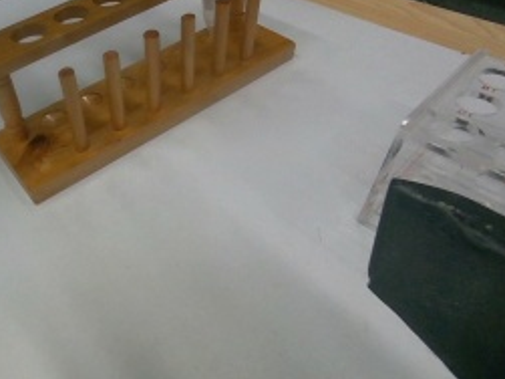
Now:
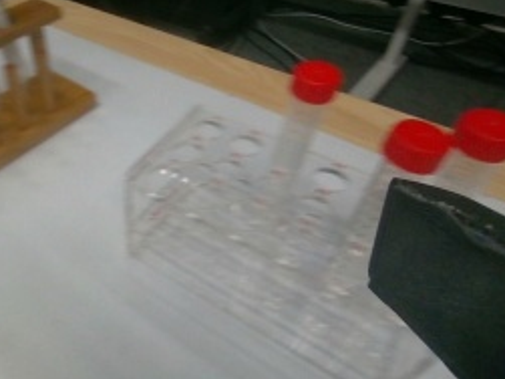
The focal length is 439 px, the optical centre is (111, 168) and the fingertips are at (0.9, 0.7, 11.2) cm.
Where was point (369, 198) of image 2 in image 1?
out of view
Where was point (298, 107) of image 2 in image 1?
out of view
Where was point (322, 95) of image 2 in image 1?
out of view
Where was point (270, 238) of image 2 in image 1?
out of view
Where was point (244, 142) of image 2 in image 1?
out of view
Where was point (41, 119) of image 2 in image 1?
[237, 67]
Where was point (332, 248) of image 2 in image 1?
out of view
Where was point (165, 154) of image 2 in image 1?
[448, 103]
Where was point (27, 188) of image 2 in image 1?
[226, 137]
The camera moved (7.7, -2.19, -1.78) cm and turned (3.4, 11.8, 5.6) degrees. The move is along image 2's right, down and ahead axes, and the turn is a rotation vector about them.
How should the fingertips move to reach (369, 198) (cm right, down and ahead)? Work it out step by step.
In image 1: out of view, so can't triangulate
Depth by eye ~ 20.1 cm
Right of the camera = (x - centre x) * depth / focal length = (369 - 111) * 20.1 / 439 = 11.8 cm
Down from the camera = (y - centre y) * depth / focal length = (198 - 168) * 20.1 / 439 = 1.4 cm
Offset = (right, down, depth) - fingertips = (11.8, 1.4, 20.1) - (0.9, 0.7, 11.2) = (10.9, 0.7, 8.9) cm
Between the fingers? no
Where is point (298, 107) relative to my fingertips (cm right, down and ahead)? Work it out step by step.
In image 1: out of view, so can't triangulate
Depth by eye ~ 20.6 cm
Right of the camera = (x - centre x) * depth / focal length = (298 - 111) * 20.6 / 439 = 8.8 cm
Down from the camera = (y - centre y) * depth / focal length = (107 - 168) * 20.6 / 439 = -2.9 cm
Offset = (right, down, depth) - fingertips = (8.8, -2.9, 20.6) - (0.9, 0.7, 11.2) = (7.9, -3.6, 9.4) cm
Between the fingers? no
